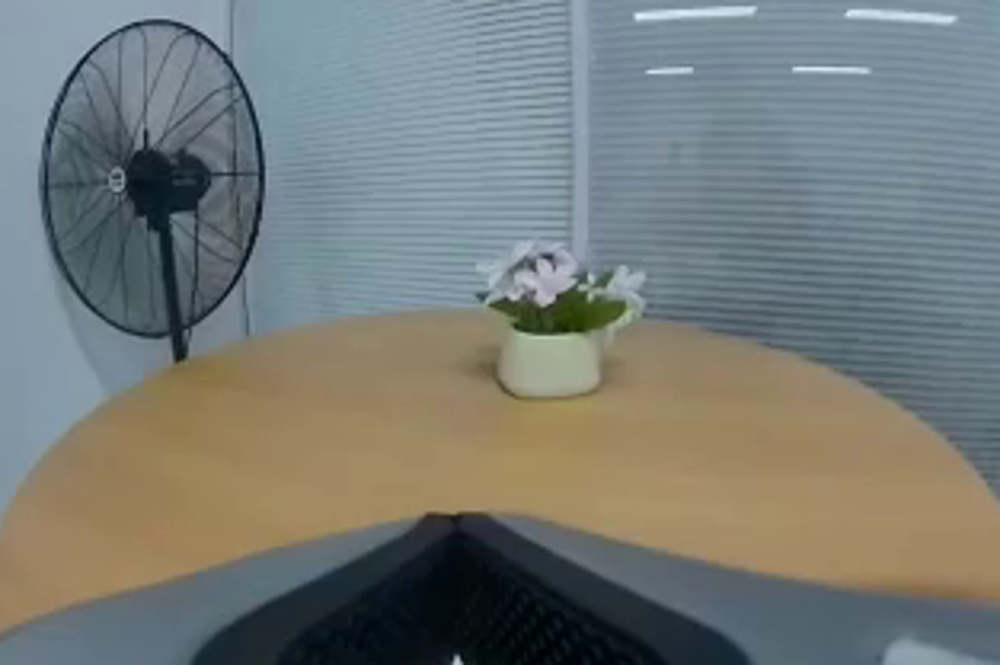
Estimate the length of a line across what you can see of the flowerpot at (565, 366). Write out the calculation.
Actual span ~ 12.4 cm
Endpoints: (500, 361), (602, 369)
Span in the image = sqrt((602 - 500)**2 + (369 - 361)**2) = 102 px
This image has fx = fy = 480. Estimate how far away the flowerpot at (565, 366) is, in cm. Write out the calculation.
Distance = focal length * actual span / span in the image = 480 * 12.4 / 102 = 58.4 cm
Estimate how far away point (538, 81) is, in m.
1.012
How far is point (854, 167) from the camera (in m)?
0.771
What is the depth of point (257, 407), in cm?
52.3
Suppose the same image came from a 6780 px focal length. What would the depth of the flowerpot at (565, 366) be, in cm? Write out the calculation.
Distance = focal length * actual span / span in the image = 6780 * 12.4 / 102 = 824.2 cm
